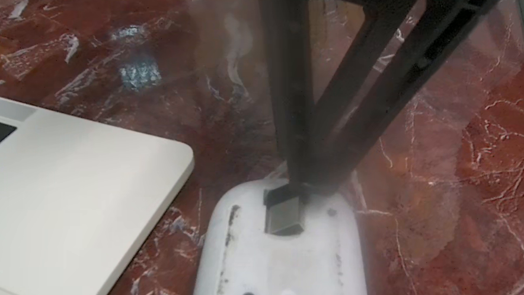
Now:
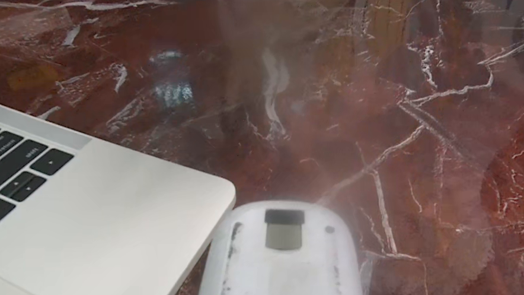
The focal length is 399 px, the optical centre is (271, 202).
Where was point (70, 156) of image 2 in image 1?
[12, 128]
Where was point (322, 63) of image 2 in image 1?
hidden
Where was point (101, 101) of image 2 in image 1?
[49, 72]
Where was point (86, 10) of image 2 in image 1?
out of view
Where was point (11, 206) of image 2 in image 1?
out of view
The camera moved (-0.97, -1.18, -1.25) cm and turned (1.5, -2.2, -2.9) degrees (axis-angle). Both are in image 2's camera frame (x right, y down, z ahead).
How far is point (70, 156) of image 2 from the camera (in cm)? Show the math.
Same point in image 1: (12, 128)
Lens distortion: small
Without the rotation = (12, 128) rotated by (-1.5, 2.2, 2.9) degrees = (38, 128)
Parallax in x = 38 − 70 = -32 px
Pixels from centre = 38 − 271 = -233 px
Depth = (focal length × move right − pixels from centre × move ahead) / parallax = (399 × (-0.97) − (-233) × (-1.25)) / (-32) = (-387.03 − 291.25) / (-32) = -678.28 / (-32) = 21.2 cm
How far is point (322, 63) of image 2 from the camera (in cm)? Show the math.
Same point in image 1: hidden, so can't triangulate
Estimated depth ≈ 29.2 cm
